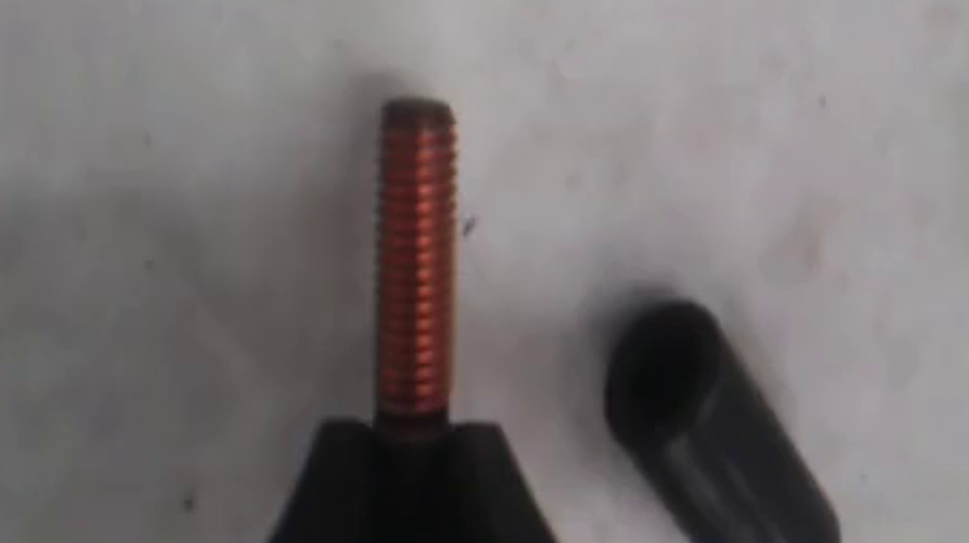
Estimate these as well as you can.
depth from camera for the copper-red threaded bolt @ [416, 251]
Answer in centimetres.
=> 11.3
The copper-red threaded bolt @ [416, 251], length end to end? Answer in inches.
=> 1.4
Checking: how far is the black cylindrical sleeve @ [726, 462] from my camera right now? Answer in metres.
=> 0.129
